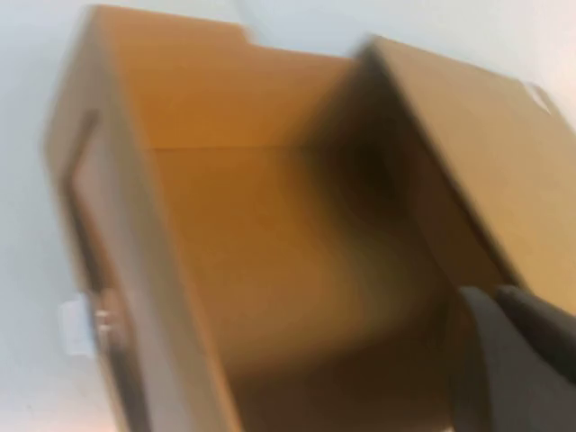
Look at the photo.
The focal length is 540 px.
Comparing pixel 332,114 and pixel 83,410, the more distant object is pixel 332,114.
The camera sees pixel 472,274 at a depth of 489 mm.
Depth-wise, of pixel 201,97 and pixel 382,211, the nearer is pixel 201,97.
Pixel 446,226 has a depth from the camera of 507 mm.
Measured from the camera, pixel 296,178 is 499 mm away.
